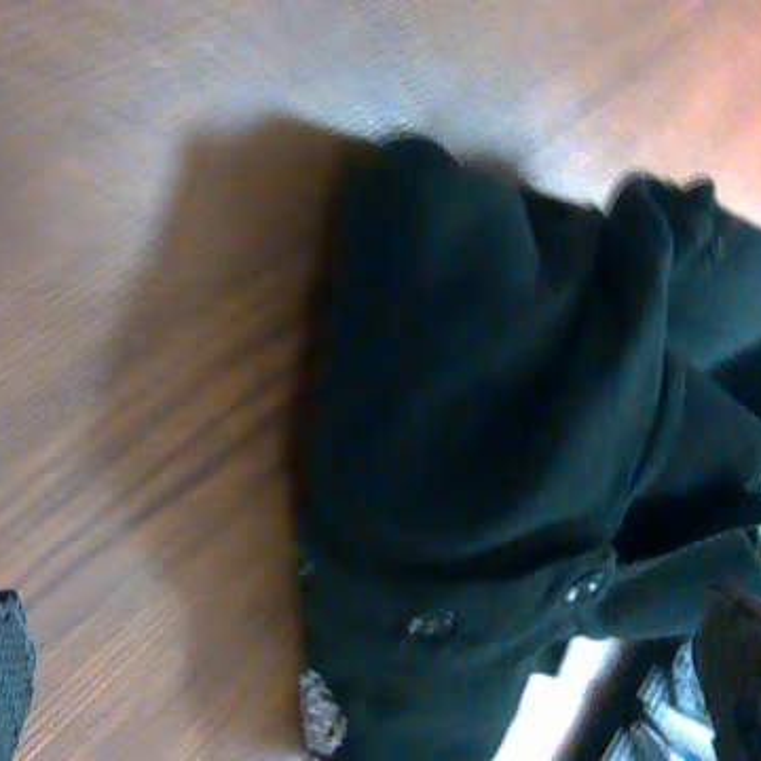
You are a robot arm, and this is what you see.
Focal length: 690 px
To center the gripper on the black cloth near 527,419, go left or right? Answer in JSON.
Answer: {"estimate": "right"}
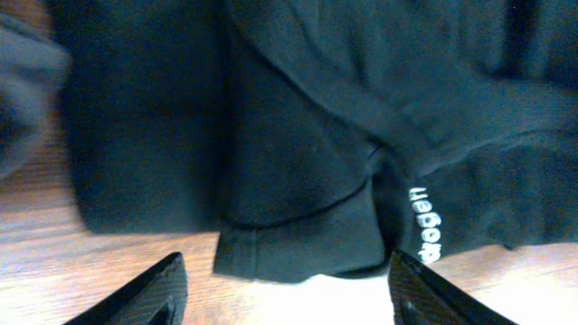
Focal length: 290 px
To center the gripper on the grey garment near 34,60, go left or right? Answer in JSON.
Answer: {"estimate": "left"}
